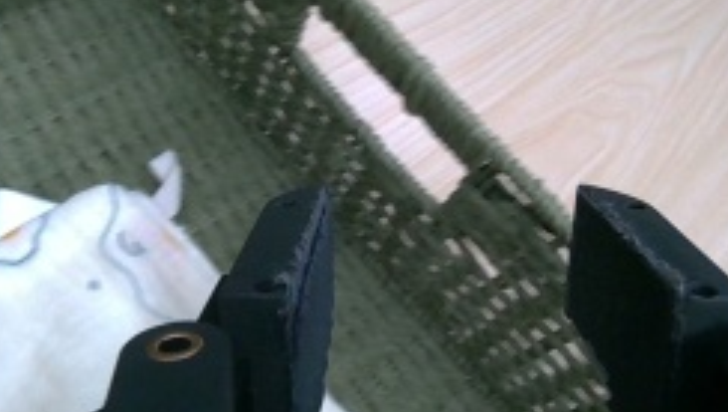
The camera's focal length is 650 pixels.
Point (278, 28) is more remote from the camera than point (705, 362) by 17.1 cm.
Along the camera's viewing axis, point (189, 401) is 6.1 cm out.
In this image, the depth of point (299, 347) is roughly 7.9 cm.
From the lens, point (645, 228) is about 8.5 cm away.
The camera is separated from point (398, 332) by 27.7 cm.
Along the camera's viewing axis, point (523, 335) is 23.0 cm out.
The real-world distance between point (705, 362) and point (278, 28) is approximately 20.3 cm.
